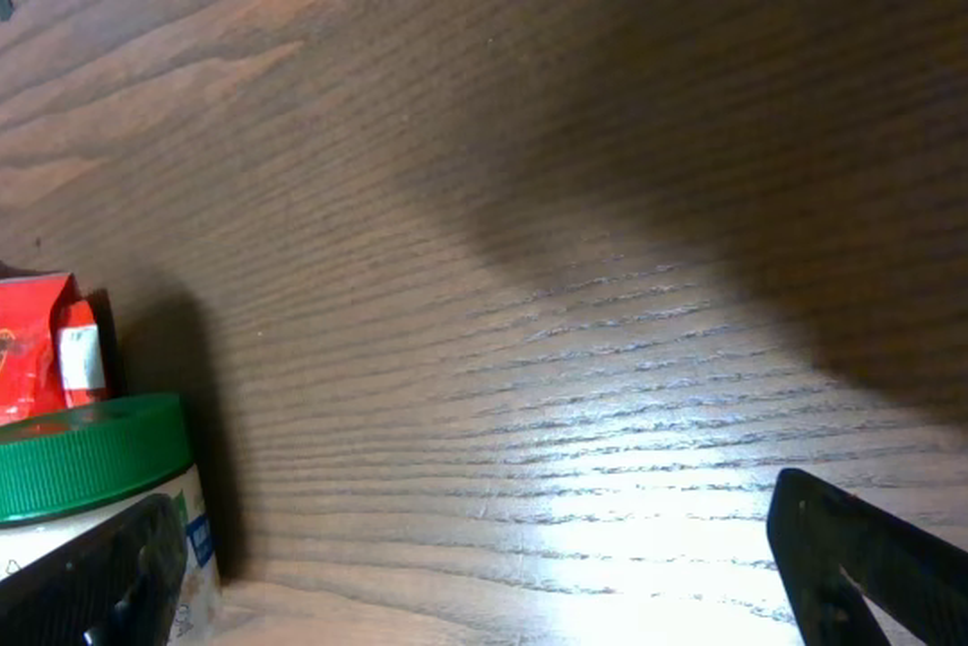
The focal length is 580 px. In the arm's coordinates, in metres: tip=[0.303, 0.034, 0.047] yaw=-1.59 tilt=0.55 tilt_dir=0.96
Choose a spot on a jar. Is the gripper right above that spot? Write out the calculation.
Jar: pixel (58, 469)
Where the gripper would land: (569, 429)
Error right in the picture ≈ -0.137 m
Error up in the picture ≈ -0.019 m
Picture right, in the arm's axes = (cos(yaw), sin(yaw)) = (cos(-1.59), sin(-1.59)) = (-0.019, -1.000)
Picture up, in the arm's axes = (-sin(yaw), cos(yaw)) = (1.000, -0.019)
Move = error right * picture right + error up * picture up = -0.137 * (-0.019, -1.000) + (-0.019) * (1.000, -0.019) = (-0.016, 0.137) m
New position = tip + move = (0.303, 0.034) + (-0.016, 0.137) = (0.287, 0.171) m
Length of the move = sqrt((-0.016)^2 + 0.137^2) = 0.138 m
Lined up (within 0.02 m)? 0.138 >= 0.02, so no
